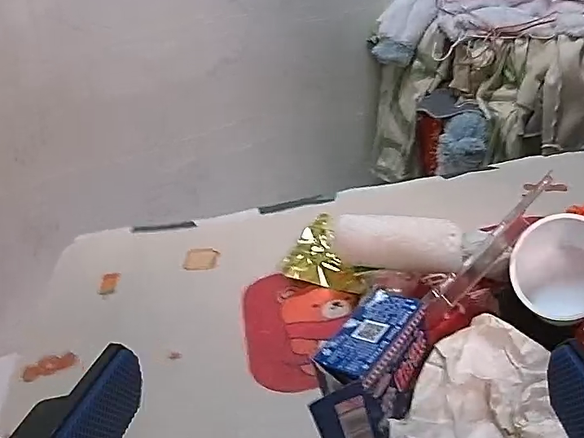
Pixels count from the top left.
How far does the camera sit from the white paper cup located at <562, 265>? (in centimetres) roughly 36.4 cm
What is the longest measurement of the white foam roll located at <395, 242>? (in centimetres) roughly 12.1 cm
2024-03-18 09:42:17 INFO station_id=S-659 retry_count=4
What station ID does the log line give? S-659
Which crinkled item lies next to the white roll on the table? A shiny gold piece of foil or wrapper is next to the white roll.
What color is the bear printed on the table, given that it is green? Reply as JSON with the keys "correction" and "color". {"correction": "The bear is not green", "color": "orange"}
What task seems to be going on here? Sorting or clearing clutter off a table
